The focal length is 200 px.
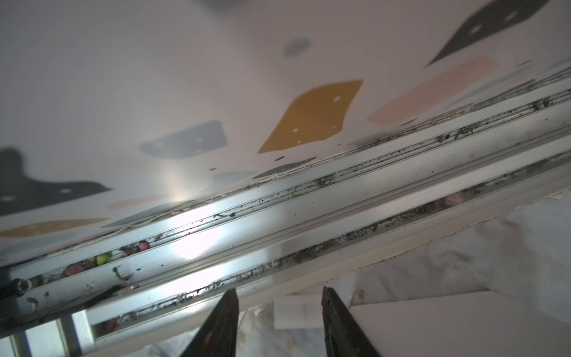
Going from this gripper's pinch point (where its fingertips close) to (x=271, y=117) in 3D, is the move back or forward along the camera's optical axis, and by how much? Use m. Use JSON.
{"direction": "back", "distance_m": 0.037}

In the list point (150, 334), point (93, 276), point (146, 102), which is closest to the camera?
point (146, 102)

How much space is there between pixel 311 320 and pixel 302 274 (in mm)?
23

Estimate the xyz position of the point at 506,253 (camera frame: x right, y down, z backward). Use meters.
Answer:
(0.140, 0.039, -0.125)

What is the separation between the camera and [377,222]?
5.59 inches

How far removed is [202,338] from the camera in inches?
2.62

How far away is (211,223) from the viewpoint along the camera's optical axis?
16.4 centimetres

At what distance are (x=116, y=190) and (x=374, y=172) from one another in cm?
17.0

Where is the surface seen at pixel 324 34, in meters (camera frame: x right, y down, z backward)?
(0.007, -0.024, -0.034)

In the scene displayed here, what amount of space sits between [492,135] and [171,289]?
0.902 feet

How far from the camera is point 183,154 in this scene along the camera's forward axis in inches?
2.49

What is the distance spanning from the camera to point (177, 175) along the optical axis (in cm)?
8.1

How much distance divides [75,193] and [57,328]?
0.128 metres

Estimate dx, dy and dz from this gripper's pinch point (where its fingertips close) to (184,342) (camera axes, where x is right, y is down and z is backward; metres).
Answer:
(-0.056, 0.034, -0.020)

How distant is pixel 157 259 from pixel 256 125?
0.155 m

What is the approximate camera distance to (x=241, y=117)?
0.052 m

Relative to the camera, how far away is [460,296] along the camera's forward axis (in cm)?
12.2

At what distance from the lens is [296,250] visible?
13.6 cm

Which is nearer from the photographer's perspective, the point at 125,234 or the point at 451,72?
the point at 451,72

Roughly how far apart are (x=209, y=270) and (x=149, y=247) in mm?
65

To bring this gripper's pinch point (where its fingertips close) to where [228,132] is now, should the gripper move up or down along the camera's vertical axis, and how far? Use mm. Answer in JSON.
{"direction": "up", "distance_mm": 65}

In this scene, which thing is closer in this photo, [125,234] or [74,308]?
[74,308]

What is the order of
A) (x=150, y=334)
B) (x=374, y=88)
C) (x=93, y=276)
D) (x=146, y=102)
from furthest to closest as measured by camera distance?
(x=93, y=276) → (x=150, y=334) → (x=374, y=88) → (x=146, y=102)

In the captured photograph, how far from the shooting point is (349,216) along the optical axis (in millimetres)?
139

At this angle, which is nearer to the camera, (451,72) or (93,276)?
(451,72)

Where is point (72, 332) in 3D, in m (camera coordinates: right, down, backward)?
(-0.132, 0.087, -0.126)

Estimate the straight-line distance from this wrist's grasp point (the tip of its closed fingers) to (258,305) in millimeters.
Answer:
31
